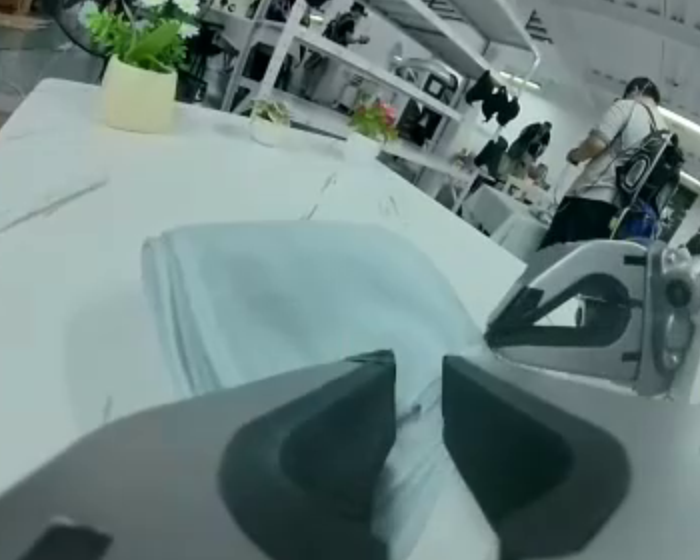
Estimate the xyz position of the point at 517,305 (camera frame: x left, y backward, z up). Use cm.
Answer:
(-9.7, -16.2, -1.8)

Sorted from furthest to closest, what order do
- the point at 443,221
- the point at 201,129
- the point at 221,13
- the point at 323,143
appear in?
the point at 221,13
the point at 323,143
the point at 443,221
the point at 201,129

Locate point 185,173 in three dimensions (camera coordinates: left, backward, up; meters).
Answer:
(0.184, -0.306, 0.108)

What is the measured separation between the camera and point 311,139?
0.64 metres

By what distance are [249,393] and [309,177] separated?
0.40 metres

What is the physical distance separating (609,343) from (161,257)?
29.3 centimetres

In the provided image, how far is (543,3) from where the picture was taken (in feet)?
6.15

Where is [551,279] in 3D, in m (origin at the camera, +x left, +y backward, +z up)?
(-0.116, -0.153, -0.004)

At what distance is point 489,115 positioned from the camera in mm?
1927

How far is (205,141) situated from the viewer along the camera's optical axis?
394 millimetres

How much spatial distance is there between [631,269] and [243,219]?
1.033 feet

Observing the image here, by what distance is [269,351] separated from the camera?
7.04 inches

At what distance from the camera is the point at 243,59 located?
1453 mm

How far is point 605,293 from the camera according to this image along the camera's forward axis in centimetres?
15.4

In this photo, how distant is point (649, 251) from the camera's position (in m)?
0.13

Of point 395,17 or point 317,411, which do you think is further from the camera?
point 395,17

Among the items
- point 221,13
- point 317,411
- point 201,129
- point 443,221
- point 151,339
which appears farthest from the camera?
point 221,13

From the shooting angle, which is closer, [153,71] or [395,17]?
[153,71]

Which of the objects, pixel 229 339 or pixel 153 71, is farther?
pixel 153 71

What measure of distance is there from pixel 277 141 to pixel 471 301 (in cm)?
41.3

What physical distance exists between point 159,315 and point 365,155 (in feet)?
1.70

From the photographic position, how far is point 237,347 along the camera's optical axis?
0.563ft

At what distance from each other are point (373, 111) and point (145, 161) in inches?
16.69
